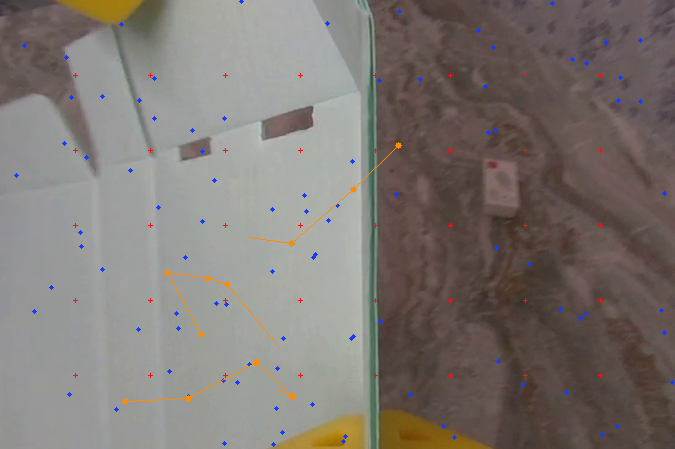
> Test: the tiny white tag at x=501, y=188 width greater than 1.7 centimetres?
Yes.
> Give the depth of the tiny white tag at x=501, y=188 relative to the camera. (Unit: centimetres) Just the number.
42.9
